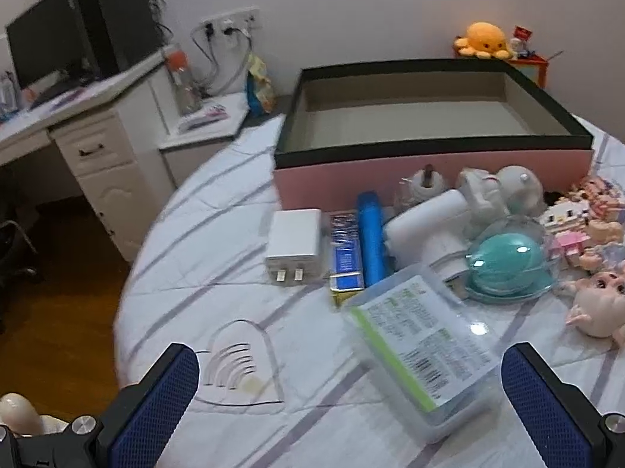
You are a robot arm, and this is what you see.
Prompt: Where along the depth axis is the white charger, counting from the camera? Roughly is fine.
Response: 10 inches

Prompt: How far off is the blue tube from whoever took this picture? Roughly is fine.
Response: 11 inches

